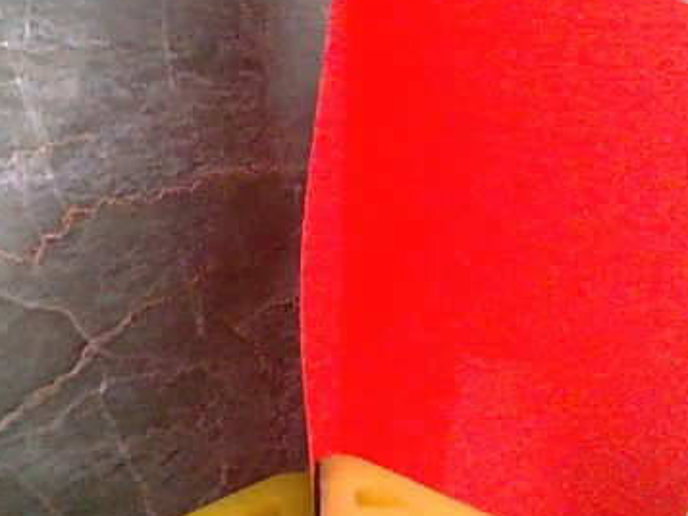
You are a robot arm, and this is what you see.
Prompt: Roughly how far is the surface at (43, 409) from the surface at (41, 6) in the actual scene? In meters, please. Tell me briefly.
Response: About 0.046m.

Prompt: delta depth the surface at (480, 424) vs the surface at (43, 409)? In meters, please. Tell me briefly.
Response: About 0.033m.

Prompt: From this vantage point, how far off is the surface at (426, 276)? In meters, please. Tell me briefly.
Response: 0.115m.

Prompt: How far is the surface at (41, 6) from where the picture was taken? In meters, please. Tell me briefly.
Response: Looks like 0.082m.

